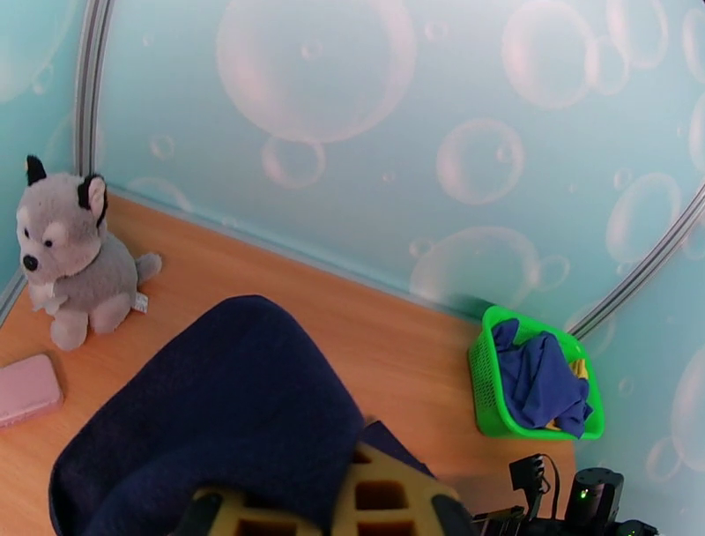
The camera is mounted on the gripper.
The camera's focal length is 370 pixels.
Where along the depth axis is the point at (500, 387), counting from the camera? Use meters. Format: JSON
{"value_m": 0.514}
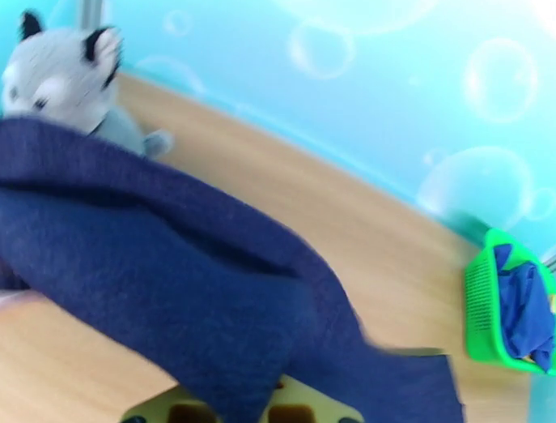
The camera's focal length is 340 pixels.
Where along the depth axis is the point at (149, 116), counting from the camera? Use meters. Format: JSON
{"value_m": 0.475}
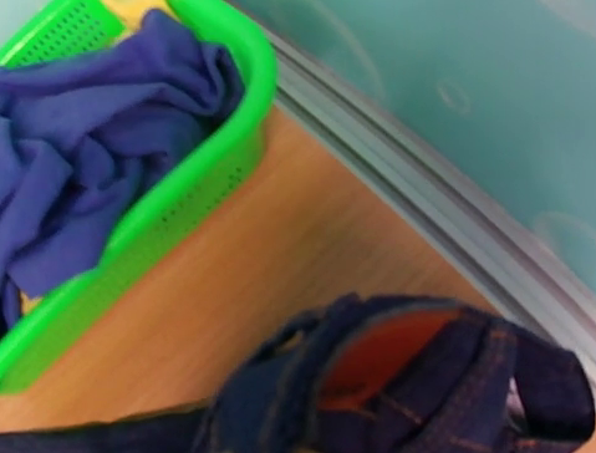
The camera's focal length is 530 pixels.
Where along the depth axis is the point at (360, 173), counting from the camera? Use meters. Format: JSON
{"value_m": 0.379}
